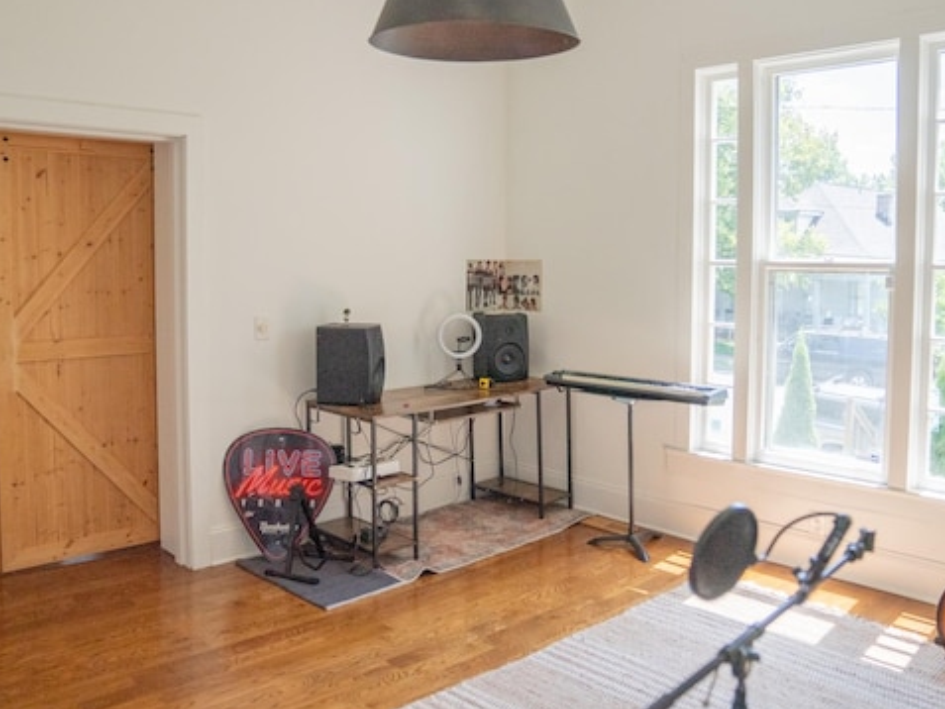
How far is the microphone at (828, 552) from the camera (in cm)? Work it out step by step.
Edges: (830, 512), (813, 584)
Physical size across the line of sight ≈ 11.5 cm
Apparent size = √((830 - 813)² + (584 - 512)²) = 74 px
Focal length ≈ 880 px
Distance from the camera = focal length · physical size / apparent size = 880 · 11.5 / 74 = 136.8 cm
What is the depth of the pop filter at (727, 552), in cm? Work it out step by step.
Edges: (755, 515), (690, 589)
Physical size across the line of sight ≈ 13.7 cm
Apparent size = √((755 - 690)² + (589 - 515)²) = 98 px
Distance from the camera = focal length · physical size / apparent size = 880 · 13.7 / 98 = 123.0 cm
